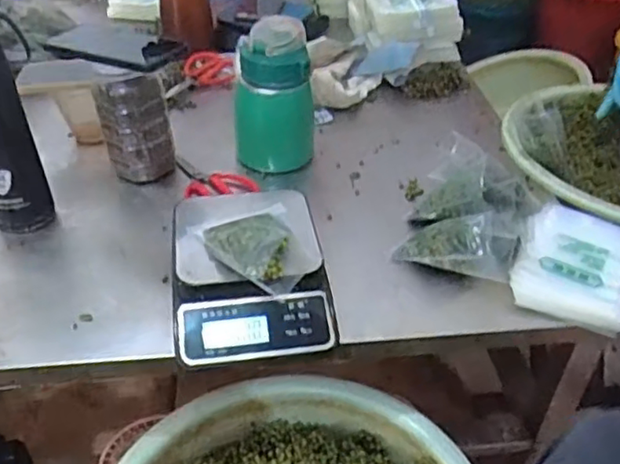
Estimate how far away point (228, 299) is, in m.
0.62
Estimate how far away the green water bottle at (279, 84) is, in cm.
82.2
